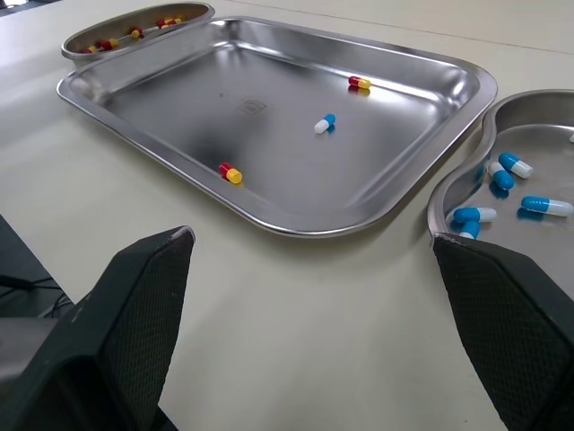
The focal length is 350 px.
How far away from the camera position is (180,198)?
0.214m

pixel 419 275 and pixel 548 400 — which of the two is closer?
pixel 548 400

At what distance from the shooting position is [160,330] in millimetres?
75

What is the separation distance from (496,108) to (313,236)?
0.145m

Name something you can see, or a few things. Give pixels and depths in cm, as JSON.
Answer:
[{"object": "tray", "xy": [270, 108], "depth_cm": 27.9}]

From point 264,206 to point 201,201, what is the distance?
2.34 inches

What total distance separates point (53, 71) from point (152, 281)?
0.431m

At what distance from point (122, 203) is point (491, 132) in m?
0.219

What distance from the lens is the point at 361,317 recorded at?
147 millimetres

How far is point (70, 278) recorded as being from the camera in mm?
181

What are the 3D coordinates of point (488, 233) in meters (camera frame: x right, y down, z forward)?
(0.098, 0.008, 0.168)

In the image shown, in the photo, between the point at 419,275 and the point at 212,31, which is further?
the point at 212,31

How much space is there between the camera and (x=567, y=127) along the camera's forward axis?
0.217 metres

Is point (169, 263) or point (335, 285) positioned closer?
point (169, 263)

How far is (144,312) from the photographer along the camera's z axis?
6.8 centimetres

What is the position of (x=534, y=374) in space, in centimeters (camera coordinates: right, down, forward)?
(4.5, 2.8, 6.3)

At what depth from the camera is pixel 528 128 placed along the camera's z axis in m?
0.221

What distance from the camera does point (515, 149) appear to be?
0.686 ft
